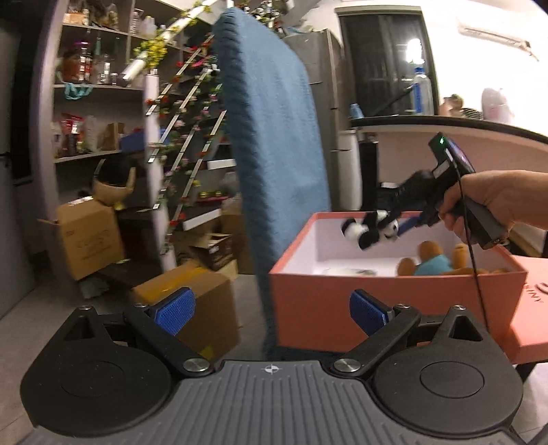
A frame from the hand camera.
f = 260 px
The depth of the spot at column 84, row 97 exceeds that of the spot at column 242, row 193 by 27.3 inches.
When the spot at column 413, row 237 and the spot at column 344, row 118 are compared by camera distance, the farther is the spot at column 344, row 118.
The vector from the spot at column 242, row 193 to the spot at column 116, row 251 has a length of 41.8 inches.
In this image, the depth of the spot at column 363, row 287 is roughly 10.3 inches.
